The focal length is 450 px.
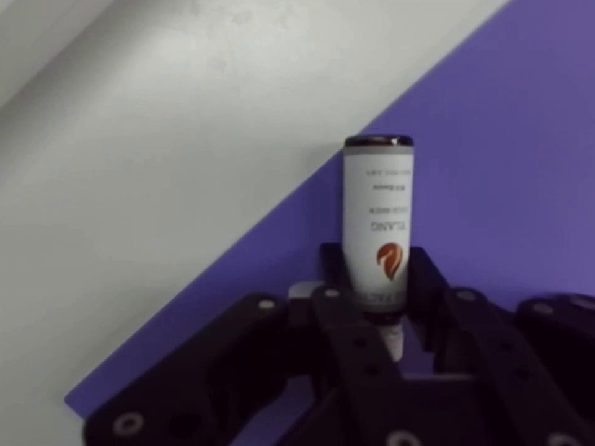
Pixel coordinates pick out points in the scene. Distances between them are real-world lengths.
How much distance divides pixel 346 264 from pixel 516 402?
7.6cm

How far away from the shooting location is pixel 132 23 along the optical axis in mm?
163

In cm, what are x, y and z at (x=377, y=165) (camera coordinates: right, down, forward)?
(2.6, -1.8, 14.7)

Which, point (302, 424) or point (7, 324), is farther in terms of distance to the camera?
point (7, 324)

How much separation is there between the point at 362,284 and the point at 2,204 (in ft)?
0.445

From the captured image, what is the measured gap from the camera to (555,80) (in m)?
0.171

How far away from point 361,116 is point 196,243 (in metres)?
0.079

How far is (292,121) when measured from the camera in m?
0.169

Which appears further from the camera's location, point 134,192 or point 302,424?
point 134,192

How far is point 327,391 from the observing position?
10.1 centimetres

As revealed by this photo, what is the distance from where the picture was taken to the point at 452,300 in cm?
12.7

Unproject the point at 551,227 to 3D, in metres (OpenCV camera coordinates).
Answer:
(0.098, 0.002, 0.177)

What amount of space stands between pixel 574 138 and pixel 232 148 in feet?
0.423

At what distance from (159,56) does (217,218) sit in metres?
0.063

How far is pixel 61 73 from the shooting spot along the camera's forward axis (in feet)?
0.537

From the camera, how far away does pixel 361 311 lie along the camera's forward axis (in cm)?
15.3

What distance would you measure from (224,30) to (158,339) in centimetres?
11.9

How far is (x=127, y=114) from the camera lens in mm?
167

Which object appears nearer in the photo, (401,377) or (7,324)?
(401,377)

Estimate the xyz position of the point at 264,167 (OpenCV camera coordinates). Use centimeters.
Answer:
(-1.3, -2.1, 17.1)

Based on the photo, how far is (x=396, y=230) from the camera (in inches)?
5.89
